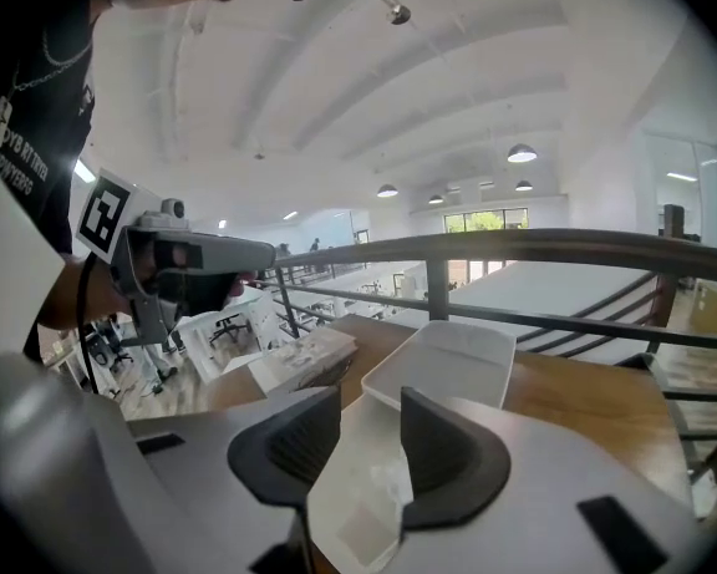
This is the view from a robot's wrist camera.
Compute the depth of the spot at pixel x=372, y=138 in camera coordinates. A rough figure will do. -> Approximately 4.0 m
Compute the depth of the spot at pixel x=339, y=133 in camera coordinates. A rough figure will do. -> Approximately 3.7 m
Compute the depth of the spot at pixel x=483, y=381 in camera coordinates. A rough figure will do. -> Approximately 0.2 m
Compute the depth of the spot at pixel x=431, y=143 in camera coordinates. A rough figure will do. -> Approximately 4.2 m
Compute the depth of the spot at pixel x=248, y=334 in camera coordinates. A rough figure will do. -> Approximately 2.8 m
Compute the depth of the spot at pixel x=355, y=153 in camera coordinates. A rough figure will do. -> Approximately 4.6 m
